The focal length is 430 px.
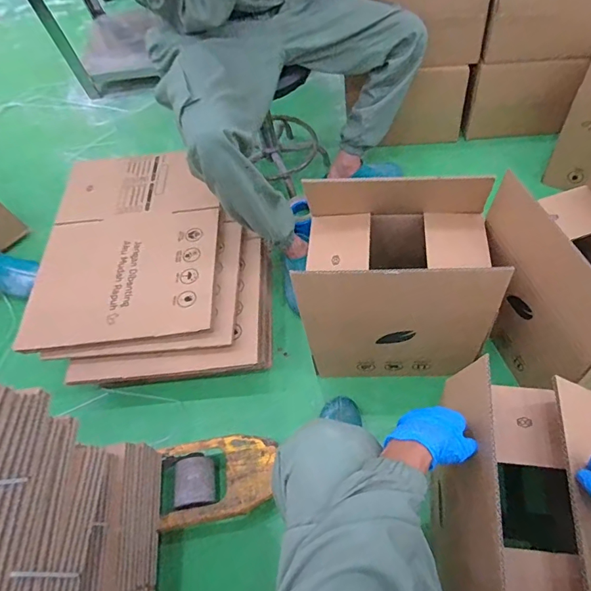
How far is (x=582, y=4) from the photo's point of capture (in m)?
1.054

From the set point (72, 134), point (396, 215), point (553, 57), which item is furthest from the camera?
point (72, 134)

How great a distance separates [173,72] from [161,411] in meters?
0.741

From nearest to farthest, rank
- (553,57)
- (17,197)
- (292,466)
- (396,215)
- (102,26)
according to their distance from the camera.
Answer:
(292,466) → (396,215) → (553,57) → (17,197) → (102,26)

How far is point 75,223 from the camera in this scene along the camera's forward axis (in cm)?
122.9

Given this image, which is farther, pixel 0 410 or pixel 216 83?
pixel 216 83

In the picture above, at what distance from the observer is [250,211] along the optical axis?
989 mm

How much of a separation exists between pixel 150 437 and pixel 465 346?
2.397 ft

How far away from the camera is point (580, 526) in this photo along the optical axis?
47.7cm

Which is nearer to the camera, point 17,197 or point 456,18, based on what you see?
point 456,18

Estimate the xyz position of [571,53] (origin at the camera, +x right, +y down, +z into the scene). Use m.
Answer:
(0.779, -0.673, 1.142)

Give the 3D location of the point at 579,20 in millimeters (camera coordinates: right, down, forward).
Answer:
(758, -725, 1083)

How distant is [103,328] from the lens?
102.3 cm

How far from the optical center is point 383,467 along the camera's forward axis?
0.422 meters

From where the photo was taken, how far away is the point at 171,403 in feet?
3.578

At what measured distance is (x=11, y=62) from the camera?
6.699 ft

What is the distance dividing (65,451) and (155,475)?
308 millimetres

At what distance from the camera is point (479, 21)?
1.152m

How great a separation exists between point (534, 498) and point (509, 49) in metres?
1.164

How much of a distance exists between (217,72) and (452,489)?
0.894 meters

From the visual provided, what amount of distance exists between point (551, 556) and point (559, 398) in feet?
0.701

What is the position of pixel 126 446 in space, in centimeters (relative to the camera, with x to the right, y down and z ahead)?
(-29.5, 28.0, 82.7)

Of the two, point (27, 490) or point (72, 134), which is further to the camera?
point (72, 134)
